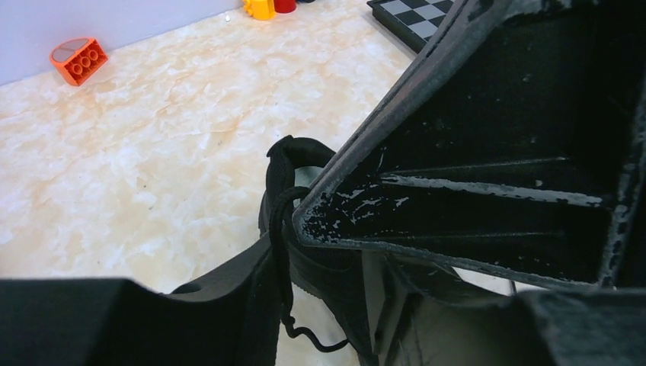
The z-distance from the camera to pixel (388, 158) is 0.085 metres.
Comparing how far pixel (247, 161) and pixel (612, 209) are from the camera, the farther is pixel (247, 161).
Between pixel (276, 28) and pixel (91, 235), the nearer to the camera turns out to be pixel (91, 235).
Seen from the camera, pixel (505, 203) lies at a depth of 0.080 metres.
